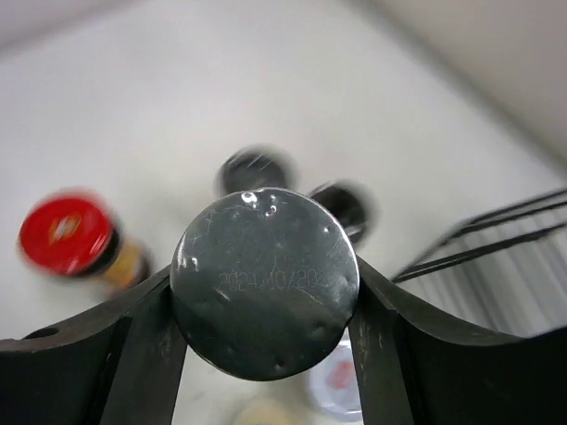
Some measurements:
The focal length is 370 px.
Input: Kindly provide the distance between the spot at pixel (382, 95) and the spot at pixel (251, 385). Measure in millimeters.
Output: 396 millimetres
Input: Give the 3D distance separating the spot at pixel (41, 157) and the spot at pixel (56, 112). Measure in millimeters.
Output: 67 millimetres
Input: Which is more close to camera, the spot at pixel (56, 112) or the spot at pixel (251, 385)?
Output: the spot at pixel (251, 385)
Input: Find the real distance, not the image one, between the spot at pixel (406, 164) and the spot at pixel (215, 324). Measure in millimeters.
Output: 405 millimetres
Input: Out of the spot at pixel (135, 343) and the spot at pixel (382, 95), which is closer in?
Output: the spot at pixel (135, 343)
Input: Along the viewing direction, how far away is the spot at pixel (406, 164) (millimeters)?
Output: 458 millimetres
